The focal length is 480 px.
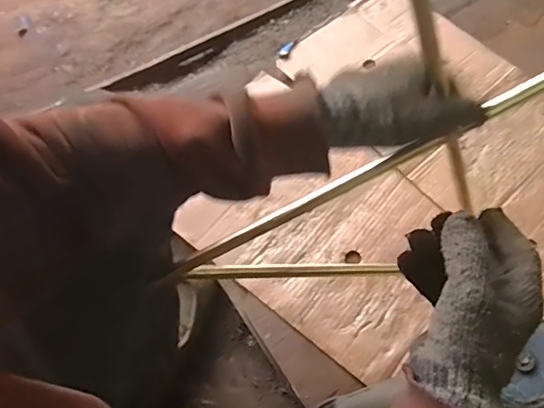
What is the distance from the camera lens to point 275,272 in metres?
0.575

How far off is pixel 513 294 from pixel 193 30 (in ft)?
2.967

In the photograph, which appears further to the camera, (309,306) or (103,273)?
(309,306)

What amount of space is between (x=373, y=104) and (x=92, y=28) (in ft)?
2.827

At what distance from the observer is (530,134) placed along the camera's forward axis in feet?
2.517

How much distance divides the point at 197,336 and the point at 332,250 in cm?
23.4

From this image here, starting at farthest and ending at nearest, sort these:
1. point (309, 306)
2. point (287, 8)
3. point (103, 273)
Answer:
point (287, 8) > point (309, 306) > point (103, 273)

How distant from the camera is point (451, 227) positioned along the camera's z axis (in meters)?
0.324

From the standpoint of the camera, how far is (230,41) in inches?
38.41

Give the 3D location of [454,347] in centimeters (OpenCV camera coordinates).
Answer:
(11.5, 9.1, 29.0)

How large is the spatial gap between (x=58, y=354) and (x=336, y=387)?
34.0 centimetres

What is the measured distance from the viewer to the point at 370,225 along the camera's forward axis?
74.7cm

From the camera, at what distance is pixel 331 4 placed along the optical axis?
96.9cm

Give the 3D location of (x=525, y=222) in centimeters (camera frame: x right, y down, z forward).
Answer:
(40.1, 3.0, 70.0)

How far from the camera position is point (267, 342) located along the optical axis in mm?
703

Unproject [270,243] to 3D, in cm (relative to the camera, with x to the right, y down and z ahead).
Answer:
(0.2, 6.1, 75.4)

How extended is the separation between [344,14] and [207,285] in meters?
0.586

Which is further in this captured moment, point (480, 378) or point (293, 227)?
point (293, 227)

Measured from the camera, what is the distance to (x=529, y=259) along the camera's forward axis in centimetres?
33.3

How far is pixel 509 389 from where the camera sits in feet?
1.792

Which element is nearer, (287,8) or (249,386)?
(249,386)

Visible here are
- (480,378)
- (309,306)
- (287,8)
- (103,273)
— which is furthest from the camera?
(287,8)

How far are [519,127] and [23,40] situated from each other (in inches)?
38.60
